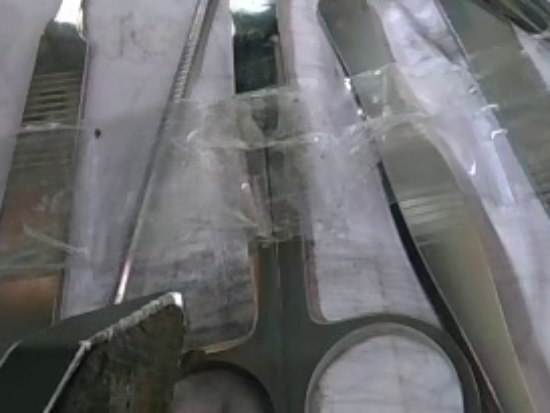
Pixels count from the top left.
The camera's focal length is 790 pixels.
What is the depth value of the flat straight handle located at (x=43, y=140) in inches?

5.5

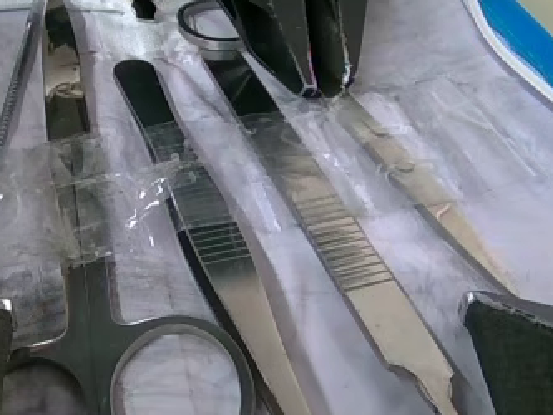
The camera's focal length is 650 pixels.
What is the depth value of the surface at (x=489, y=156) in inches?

5.4

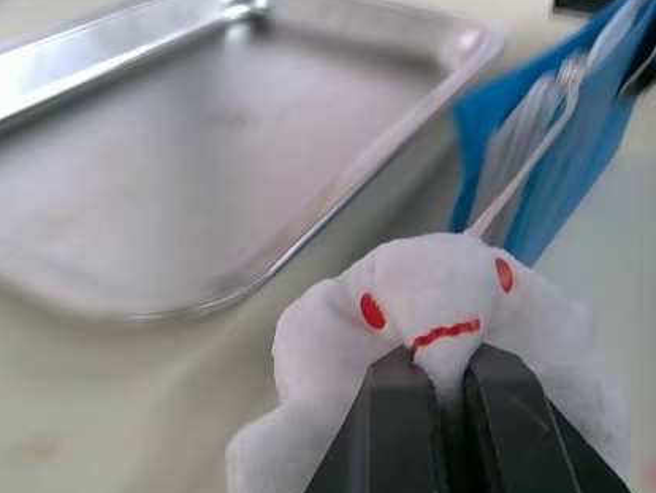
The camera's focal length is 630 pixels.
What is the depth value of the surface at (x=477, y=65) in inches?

13.1

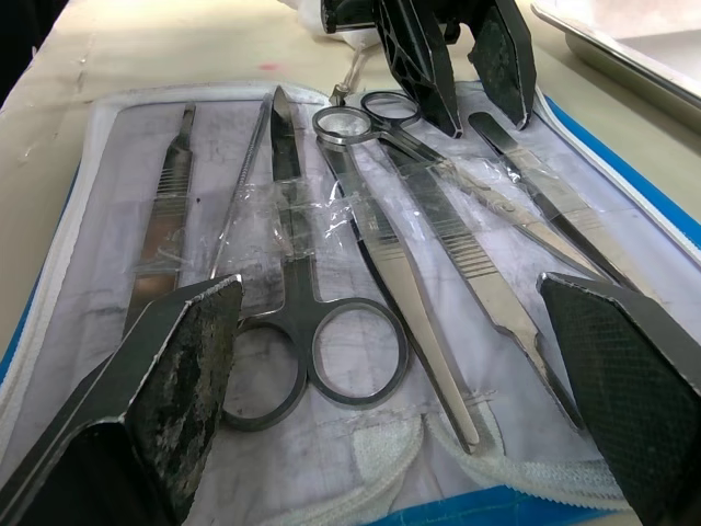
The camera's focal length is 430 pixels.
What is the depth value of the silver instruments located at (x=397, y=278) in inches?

4.4

